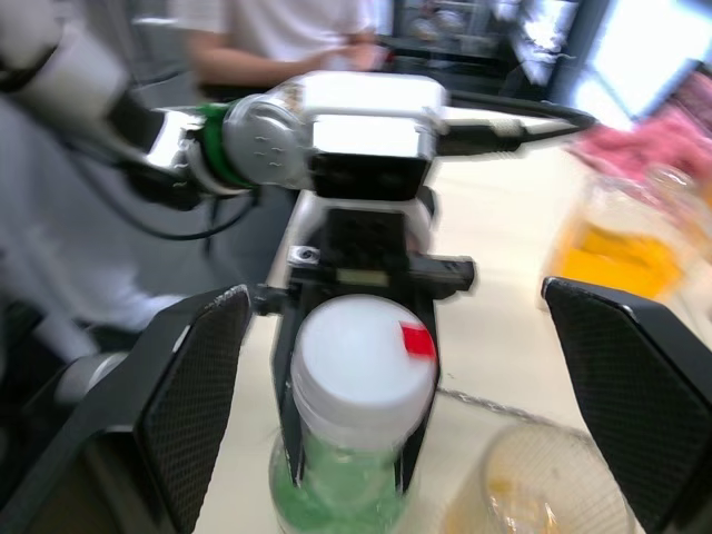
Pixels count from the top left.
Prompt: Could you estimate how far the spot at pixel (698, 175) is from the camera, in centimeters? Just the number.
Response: 53.8

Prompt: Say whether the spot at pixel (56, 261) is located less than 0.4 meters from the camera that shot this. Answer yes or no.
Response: no

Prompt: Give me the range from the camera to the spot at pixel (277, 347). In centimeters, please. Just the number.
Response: 16.0

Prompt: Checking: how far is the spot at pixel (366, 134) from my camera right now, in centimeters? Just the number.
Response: 14.1

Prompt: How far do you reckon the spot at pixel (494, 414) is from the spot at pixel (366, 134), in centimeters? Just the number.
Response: 24.5

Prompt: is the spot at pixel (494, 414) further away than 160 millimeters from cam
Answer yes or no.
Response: yes

